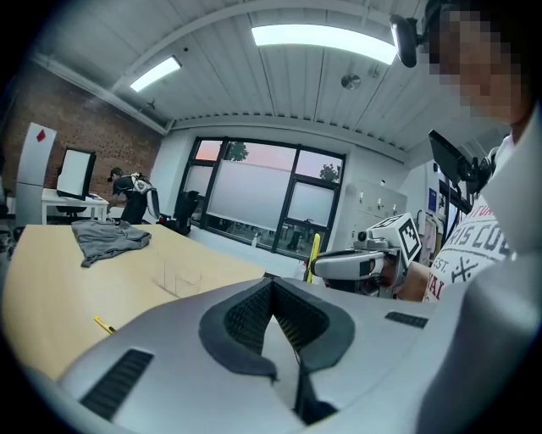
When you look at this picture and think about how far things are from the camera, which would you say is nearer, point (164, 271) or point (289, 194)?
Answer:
point (164, 271)
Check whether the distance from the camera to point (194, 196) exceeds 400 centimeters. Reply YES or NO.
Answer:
NO
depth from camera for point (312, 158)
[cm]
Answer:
246 centimeters
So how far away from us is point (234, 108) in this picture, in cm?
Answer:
208 centimeters
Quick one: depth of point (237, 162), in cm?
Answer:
269 centimeters
